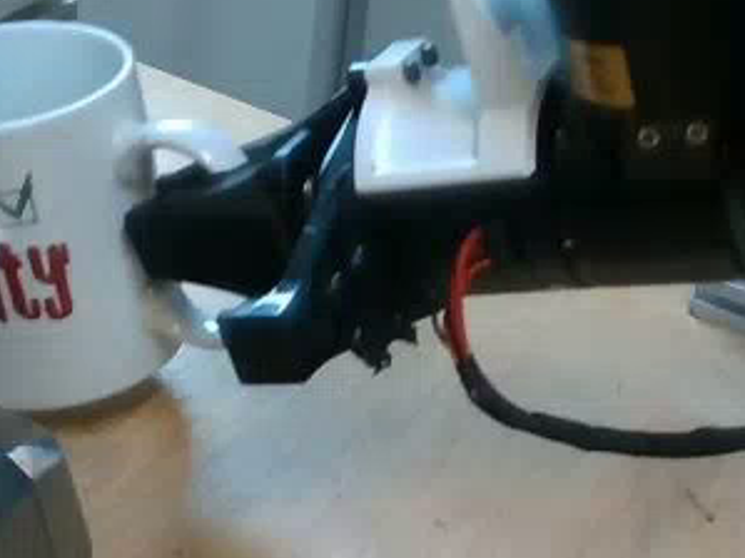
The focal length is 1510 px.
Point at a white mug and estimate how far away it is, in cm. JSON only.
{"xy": [8, 135], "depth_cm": 41.2}
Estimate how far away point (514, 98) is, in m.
0.363
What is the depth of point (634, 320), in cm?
61.3
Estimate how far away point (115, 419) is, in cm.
49.9
